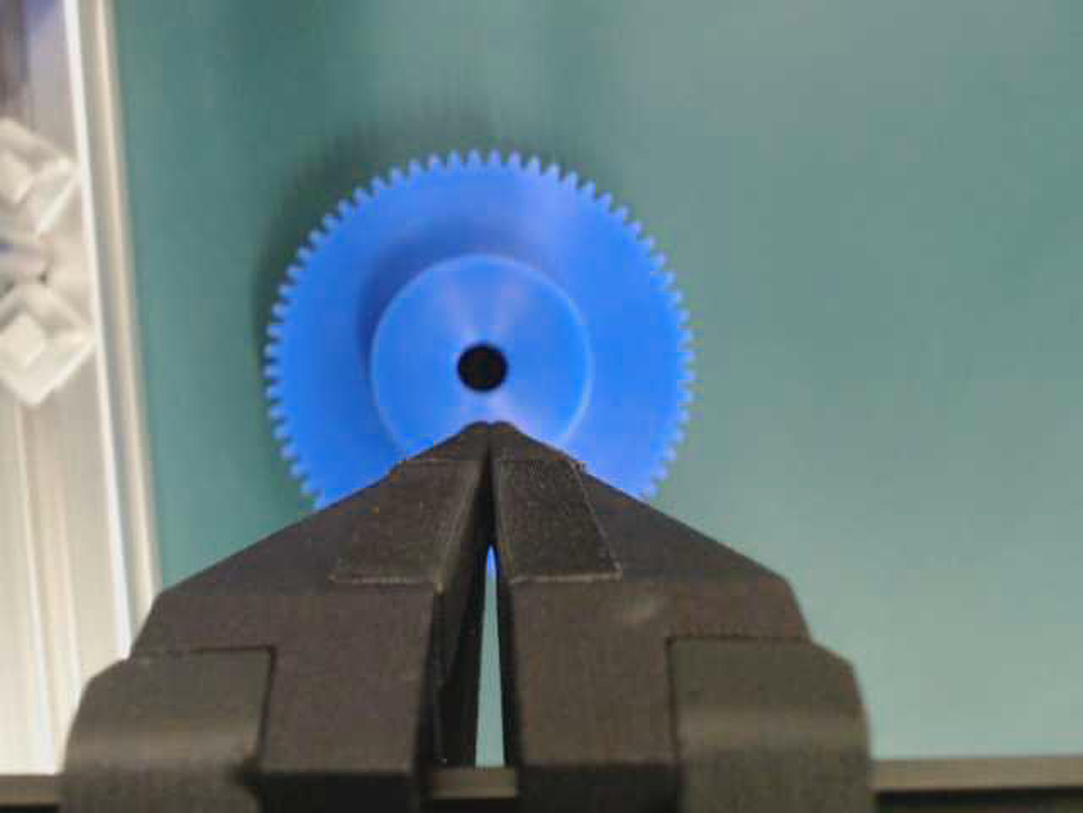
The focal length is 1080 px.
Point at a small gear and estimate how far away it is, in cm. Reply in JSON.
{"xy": [476, 288], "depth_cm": 24.9}
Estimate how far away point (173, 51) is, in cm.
26.8
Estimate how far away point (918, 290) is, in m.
0.276
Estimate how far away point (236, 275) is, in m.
0.269
